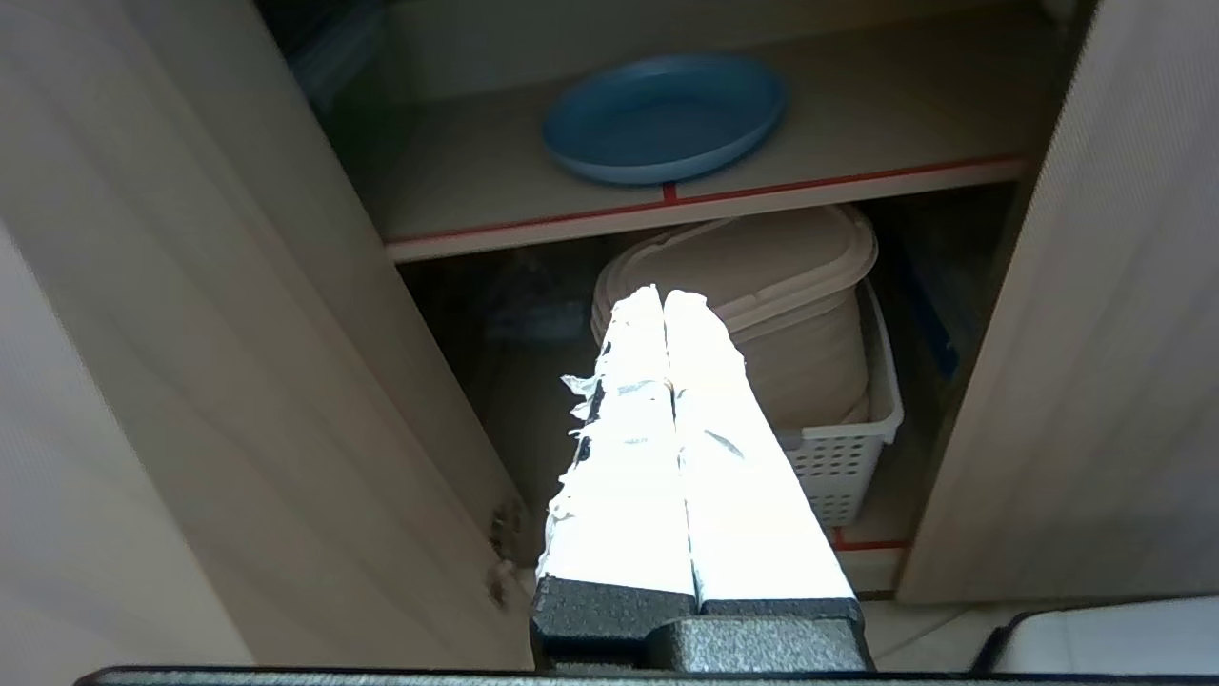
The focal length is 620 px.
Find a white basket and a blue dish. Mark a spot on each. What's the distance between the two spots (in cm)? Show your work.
White basket: at (831, 451), depth ≈ 56.1 cm
Blue dish: at (667, 117), depth ≈ 53.0 cm
Offset in the image plane ≈ 33.0 cm
Depth offset = 56.1 - 53.0 = 3.1 cm
Distance = sqrt(offset in the image plane^2 + depth offset^2) = sqrt(33.0^2 + 3.1^2) = 33.1 cm
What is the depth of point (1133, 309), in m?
0.342
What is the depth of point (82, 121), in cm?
24.1
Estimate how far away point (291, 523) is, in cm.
34.2
